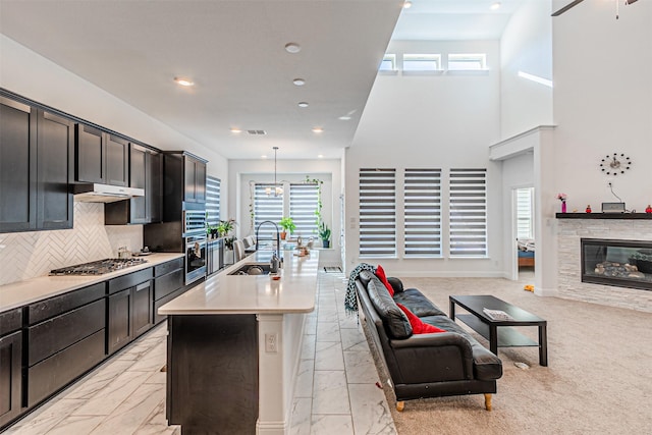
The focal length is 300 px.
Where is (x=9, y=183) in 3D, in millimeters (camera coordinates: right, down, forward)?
(-2412, -256, 2297)

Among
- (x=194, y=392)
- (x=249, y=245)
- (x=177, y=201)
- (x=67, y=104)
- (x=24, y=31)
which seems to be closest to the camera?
(x=194, y=392)

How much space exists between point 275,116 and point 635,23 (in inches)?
235

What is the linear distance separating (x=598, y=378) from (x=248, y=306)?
326cm

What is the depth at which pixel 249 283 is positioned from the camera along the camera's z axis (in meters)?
2.69

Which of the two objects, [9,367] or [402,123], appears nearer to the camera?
[9,367]

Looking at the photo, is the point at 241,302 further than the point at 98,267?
No

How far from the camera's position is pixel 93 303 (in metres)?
2.77

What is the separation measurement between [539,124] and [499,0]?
2.83m

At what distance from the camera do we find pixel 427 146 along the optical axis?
23.3 feet

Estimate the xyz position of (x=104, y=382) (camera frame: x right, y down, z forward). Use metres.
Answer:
(-2.00, 1.49, 2.72)

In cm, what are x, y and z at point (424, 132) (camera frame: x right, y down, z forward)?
(231, -199, 709)

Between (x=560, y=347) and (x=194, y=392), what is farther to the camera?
(x=560, y=347)

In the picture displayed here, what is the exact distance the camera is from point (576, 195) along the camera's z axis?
5391 millimetres

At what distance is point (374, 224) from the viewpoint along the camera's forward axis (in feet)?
23.3

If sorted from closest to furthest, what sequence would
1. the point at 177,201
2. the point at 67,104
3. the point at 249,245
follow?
the point at 67,104
the point at 177,201
the point at 249,245

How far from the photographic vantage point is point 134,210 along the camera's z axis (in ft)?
12.6

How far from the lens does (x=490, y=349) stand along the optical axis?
2994 millimetres

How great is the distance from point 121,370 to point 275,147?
4.94 m

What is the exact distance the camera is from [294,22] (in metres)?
2.36

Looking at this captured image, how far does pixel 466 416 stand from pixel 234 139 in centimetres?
563

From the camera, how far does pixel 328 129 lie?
535cm

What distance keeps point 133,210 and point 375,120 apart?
17.4 ft
